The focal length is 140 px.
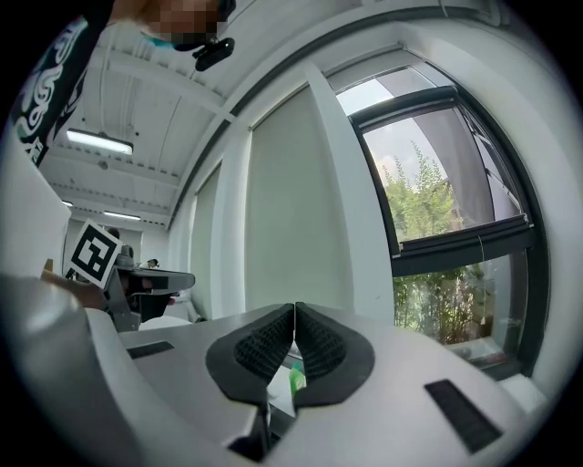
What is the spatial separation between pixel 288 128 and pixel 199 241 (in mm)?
1996

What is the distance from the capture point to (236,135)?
1.169 m

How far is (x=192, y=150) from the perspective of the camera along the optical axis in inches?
71.51

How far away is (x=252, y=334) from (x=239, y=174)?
1.301 m

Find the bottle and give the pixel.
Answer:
[296, 380]

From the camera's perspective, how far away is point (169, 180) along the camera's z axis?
7.314ft

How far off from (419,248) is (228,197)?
121.8 cm

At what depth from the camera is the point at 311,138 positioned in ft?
2.476

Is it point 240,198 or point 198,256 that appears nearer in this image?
point 240,198

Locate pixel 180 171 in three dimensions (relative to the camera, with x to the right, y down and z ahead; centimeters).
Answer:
(-231.1, -128.6, 220.0)

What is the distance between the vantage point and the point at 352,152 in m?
0.364

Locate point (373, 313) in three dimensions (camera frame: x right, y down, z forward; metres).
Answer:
(0.185, 0.186, 0.273)

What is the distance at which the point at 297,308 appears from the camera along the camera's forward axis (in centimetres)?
9.8

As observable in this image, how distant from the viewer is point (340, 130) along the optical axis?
39.9cm

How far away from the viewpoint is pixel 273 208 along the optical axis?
86.8 centimetres

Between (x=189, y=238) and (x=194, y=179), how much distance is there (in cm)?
117.3

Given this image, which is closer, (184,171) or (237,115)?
(237,115)

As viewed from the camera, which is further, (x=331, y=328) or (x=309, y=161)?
(x=309, y=161)
